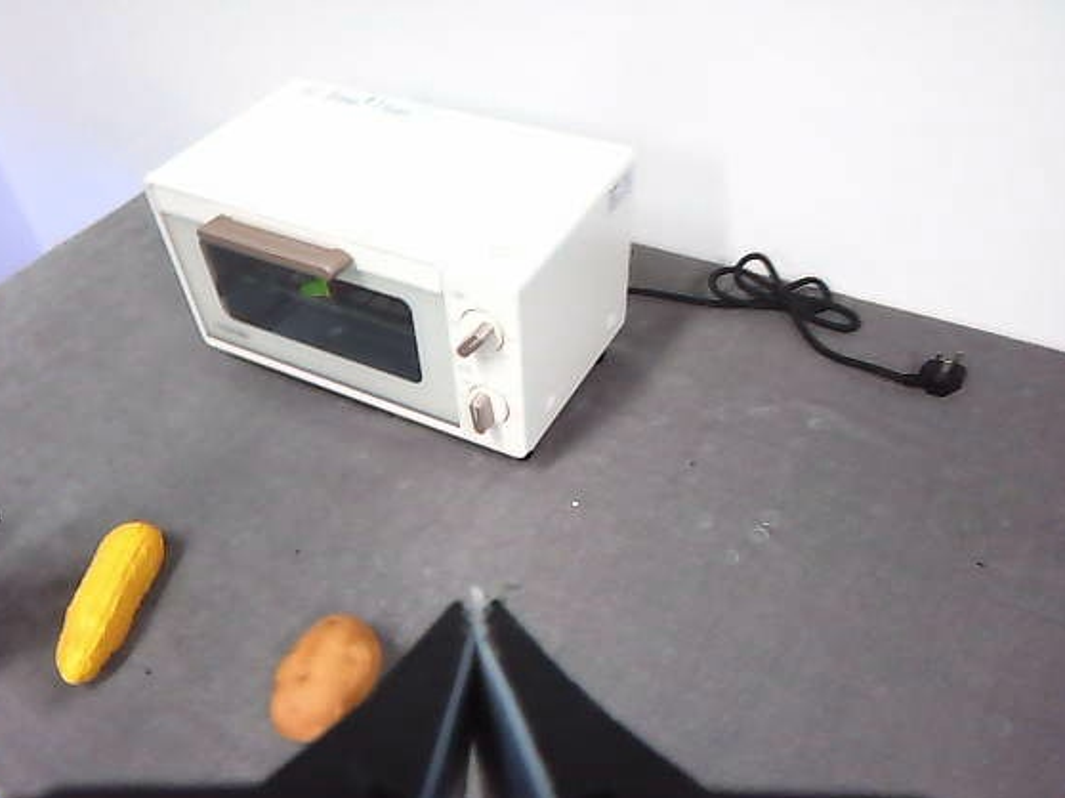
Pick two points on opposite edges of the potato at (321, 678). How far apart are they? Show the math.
Real size ≈ 9.0 cm
Endpoints: (273, 727), (373, 627)
Size in the image = sqrt((373 - 273)^2 + (727 - 627)^2) = 141 px
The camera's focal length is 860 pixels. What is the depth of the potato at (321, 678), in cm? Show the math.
Depth = focal length * real size / size in the image = 860 * 9.0 / 141 = 54.9 cm
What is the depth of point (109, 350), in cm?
88.8
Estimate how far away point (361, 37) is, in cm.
94.6
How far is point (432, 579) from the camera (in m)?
0.670
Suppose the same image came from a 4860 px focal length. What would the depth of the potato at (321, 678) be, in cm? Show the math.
Depth = focal length * real size / size in the image = 4860 * 9.0 / 141 = 310.2 cm
